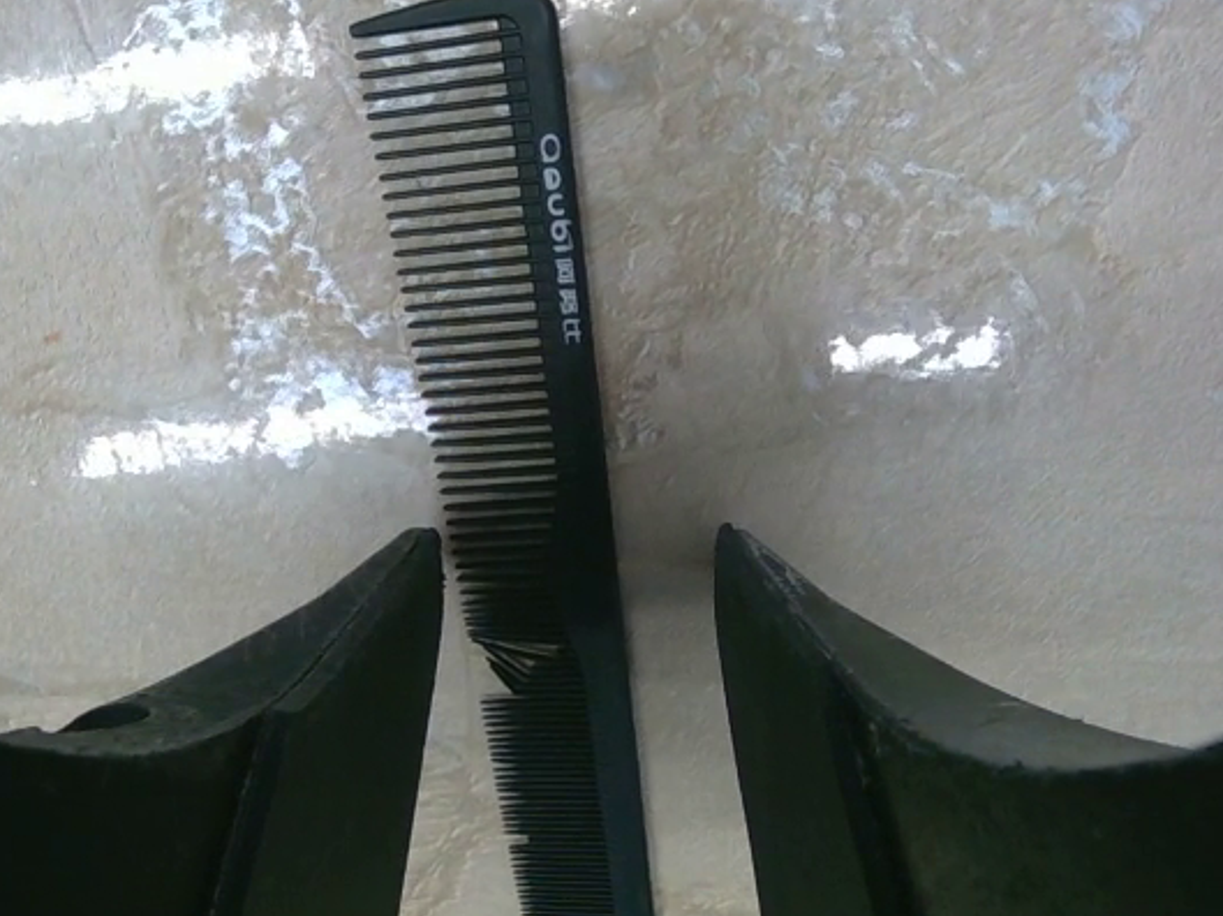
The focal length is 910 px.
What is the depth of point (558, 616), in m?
0.16
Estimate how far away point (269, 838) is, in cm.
6.9
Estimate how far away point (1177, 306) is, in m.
0.13
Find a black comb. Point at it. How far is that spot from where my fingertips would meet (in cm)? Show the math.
Where the fingertips would meet: at (576, 552), depth ~ 14.9 cm
Black comb: at (509, 454), depth ~ 14.8 cm
Forward = object depth - fingertip depth = 14.8 - 14.9 = -0.1 cm
Right of the fingertips ~ -1.1 cm
Down from the fingertips ~ -1.6 cm
Total distance = sqrt(forward**2 + right**2 + down**2) = sqrt((-0.1)**2 + (-1.1)**2 + (-1.6)**2) = 1.9 cm
